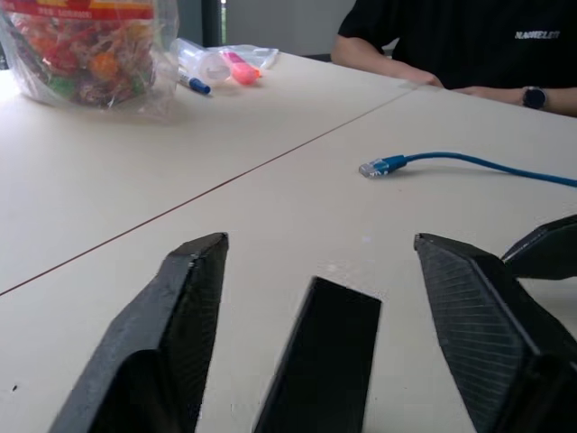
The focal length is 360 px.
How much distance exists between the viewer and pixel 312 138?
1.038 ft

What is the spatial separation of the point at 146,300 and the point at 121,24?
0.307m

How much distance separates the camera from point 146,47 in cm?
32.1

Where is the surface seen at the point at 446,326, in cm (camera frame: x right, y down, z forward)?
(3.7, 2.5, 8.2)

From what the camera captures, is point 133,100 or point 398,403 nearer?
point 398,403

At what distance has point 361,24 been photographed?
808mm

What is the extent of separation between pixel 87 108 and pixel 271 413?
312mm

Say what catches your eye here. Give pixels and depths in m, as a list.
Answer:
- small black box (320,356): 0.090 m

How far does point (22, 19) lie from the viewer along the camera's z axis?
256 millimetres

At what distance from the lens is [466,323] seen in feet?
0.238

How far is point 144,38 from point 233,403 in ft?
1.069

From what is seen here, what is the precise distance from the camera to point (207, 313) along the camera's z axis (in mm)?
79

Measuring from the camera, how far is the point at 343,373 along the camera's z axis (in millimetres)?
88

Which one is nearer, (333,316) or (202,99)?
(333,316)

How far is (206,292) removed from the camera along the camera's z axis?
77mm

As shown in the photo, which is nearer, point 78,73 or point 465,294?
point 465,294

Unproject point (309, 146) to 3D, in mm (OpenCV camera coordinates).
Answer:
(18, -60, 301)
